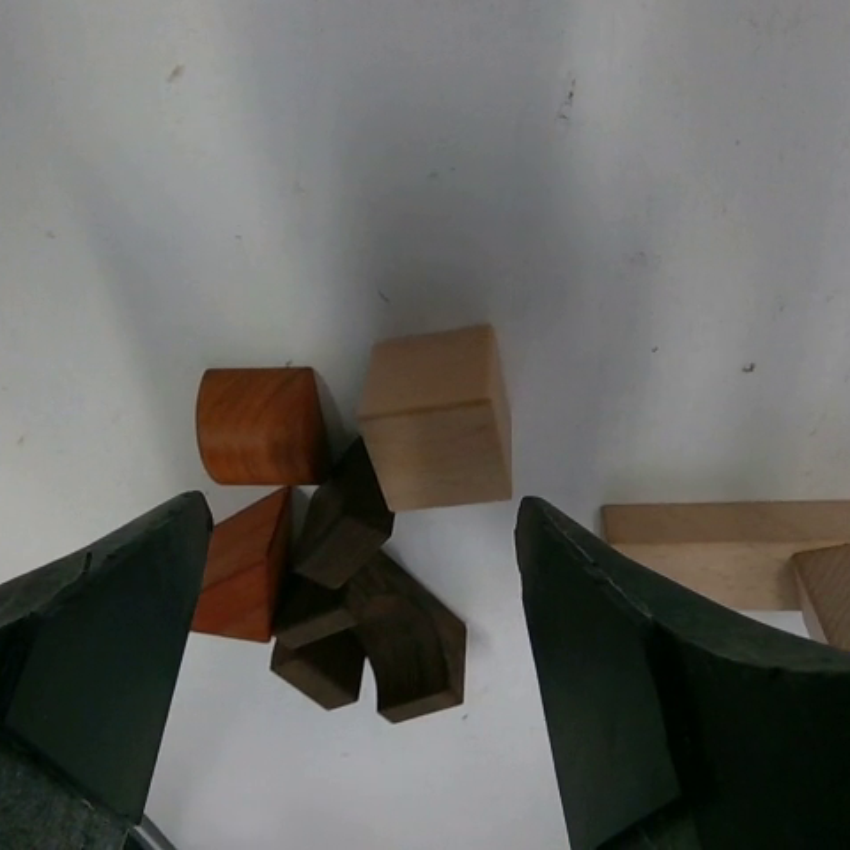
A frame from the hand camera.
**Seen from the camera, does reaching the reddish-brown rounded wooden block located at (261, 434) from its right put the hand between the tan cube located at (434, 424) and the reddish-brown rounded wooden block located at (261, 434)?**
Yes

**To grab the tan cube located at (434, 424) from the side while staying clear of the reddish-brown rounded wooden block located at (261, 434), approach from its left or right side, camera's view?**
Right

